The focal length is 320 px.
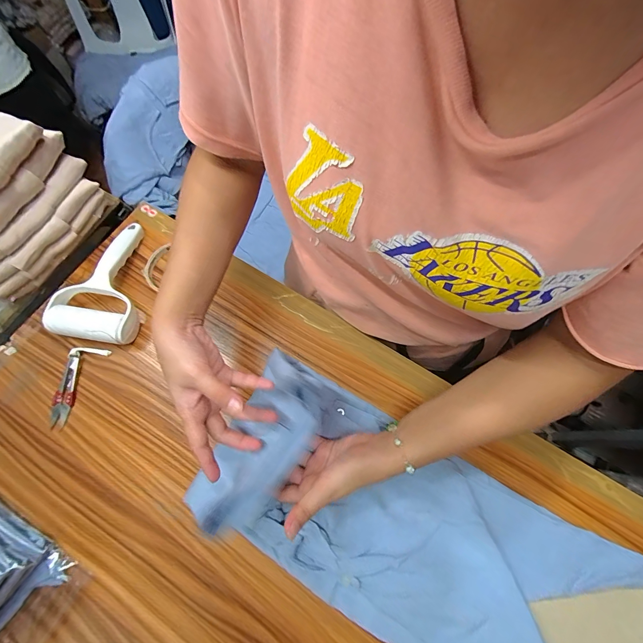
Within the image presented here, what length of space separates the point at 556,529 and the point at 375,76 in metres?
0.472

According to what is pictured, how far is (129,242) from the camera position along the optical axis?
1.616 ft

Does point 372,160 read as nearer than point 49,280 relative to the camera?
Yes

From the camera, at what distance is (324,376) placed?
17.22 inches

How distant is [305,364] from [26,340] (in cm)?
40.1

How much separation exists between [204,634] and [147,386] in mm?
295

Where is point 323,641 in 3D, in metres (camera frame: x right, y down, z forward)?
(0.002, 0.351, 0.353)

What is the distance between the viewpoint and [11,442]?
41.8 centimetres

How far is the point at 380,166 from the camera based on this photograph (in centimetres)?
19.3

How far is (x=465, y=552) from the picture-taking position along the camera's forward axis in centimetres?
35.2

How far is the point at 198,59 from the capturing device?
0.810 ft

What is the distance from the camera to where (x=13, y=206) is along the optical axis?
0.402 metres

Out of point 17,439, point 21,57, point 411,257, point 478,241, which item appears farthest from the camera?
point 21,57

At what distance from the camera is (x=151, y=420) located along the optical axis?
42.9cm

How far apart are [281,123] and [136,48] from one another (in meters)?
1.716

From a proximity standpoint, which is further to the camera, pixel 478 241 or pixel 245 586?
pixel 245 586

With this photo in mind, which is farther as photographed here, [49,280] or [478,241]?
[49,280]

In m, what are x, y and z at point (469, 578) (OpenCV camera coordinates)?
(0.159, 0.275, 0.345)

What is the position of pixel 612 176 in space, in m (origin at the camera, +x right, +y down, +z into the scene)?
(0.129, -0.064, 0.143)

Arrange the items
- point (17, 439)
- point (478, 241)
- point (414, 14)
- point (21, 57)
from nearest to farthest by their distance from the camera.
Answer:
point (414, 14)
point (478, 241)
point (17, 439)
point (21, 57)

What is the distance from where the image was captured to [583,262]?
0.571ft

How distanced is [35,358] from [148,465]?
0.747 ft

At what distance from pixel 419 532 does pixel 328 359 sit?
225 millimetres
